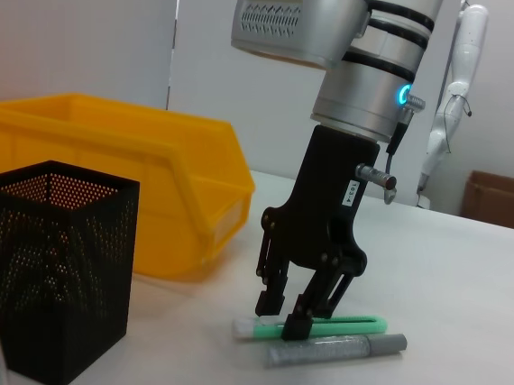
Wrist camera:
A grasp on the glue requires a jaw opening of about 17 mm.
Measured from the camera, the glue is 382 mm away.
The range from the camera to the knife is 424 mm.
